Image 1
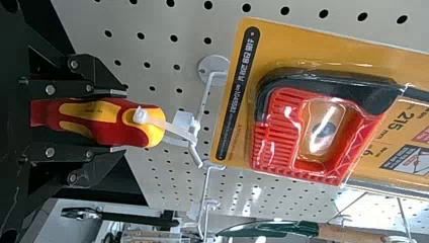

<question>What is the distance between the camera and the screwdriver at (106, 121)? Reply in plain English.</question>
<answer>From where the picture was taken, the screwdriver at (106, 121) is about 4.7 inches away.</answer>
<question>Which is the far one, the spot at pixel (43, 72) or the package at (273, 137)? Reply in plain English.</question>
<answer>Of the spot at pixel (43, 72) and the package at (273, 137), the one sitting further away is the package at (273, 137).</answer>
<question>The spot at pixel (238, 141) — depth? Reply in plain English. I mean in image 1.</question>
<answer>As far as I can tell, the spot at pixel (238, 141) is 6.4 inches from the camera.</answer>
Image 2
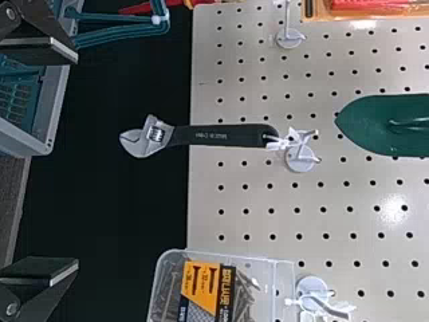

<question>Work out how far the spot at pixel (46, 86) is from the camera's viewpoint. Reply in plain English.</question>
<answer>Seen from the camera, the spot at pixel (46, 86) lies at a depth of 12.2 inches.</answer>
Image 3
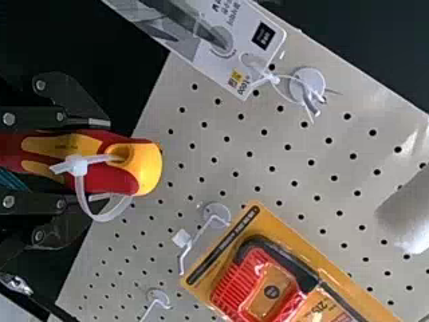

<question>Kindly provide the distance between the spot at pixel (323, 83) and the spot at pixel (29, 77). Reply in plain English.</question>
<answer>The real-world distance between the spot at pixel (323, 83) and the spot at pixel (29, 77) is approximately 9.4 inches.</answer>
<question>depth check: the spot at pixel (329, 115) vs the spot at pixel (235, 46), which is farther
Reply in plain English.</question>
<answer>Looking at the spot at pixel (329, 115) and the spot at pixel (235, 46), the one further back is the spot at pixel (329, 115).</answer>
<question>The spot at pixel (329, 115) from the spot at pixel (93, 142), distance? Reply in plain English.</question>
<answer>Measured point to point, the spot at pixel (329, 115) and the spot at pixel (93, 142) are 9.0 inches apart.</answer>
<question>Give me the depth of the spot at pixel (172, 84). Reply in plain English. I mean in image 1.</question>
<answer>The range from the camera to the spot at pixel (172, 84) is 8.9 inches.</answer>
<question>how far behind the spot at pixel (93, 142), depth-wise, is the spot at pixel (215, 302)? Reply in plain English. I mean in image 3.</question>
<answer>The depth of the spot at pixel (215, 302) exceeds that of the spot at pixel (93, 142) by 6.3 inches.</answer>
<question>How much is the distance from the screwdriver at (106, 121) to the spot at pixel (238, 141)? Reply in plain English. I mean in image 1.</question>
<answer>In the real scene, the screwdriver at (106, 121) and the spot at pixel (238, 141) are separated by 3.5 inches, point to point.</answer>
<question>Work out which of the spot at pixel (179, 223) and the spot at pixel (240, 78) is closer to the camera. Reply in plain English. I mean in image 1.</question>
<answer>Of the two, the spot at pixel (179, 223) and the spot at pixel (240, 78), the one nearest the camera is the spot at pixel (240, 78).</answer>
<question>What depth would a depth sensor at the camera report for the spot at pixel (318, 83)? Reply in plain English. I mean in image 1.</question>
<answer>The distance between the lens and the spot at pixel (318, 83) is 4.5 inches.</answer>
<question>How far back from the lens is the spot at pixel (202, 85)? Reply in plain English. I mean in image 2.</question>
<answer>As far as I can tell, the spot at pixel (202, 85) is 15.5 inches from the camera.</answer>
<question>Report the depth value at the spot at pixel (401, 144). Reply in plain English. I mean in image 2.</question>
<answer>In camera coordinates, the spot at pixel (401, 144) has a depth of 10.1 inches.</answer>
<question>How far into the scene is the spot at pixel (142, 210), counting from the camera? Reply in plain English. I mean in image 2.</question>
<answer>As far as I can tell, the spot at pixel (142, 210) is 26.5 inches from the camera.</answer>
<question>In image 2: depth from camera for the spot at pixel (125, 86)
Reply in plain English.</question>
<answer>The spot at pixel (125, 86) is at a depth of 29.1 inches.</answer>
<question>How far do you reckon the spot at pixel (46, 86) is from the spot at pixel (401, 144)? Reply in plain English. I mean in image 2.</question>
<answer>Between the spot at pixel (46, 86) and the spot at pixel (401, 144), the distance is 14.0 inches.</answer>
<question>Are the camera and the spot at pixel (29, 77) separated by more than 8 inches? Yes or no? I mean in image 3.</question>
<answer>no</answer>
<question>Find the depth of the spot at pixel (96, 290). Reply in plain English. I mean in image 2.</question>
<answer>The picture puts the spot at pixel (96, 290) at a depth of 25.4 inches.</answer>
